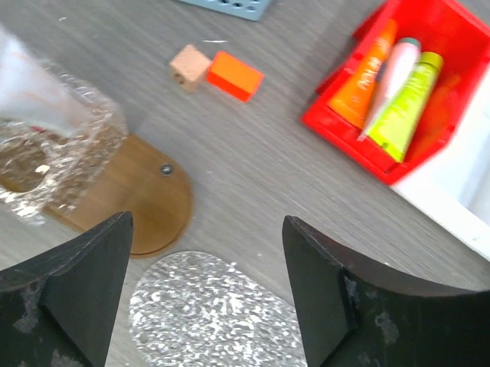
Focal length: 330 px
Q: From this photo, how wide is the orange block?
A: 0.04 meters
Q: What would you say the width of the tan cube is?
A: 0.03 meters
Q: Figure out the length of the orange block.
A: 0.05 meters
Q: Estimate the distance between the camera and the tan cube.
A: 0.32 meters
